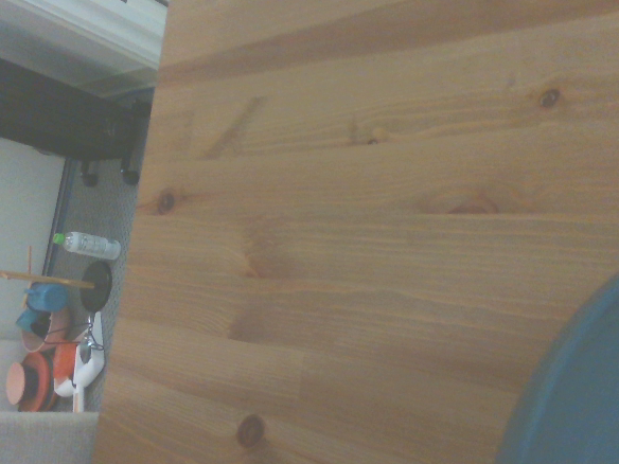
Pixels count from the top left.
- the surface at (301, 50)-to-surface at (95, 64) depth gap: 1.61 metres
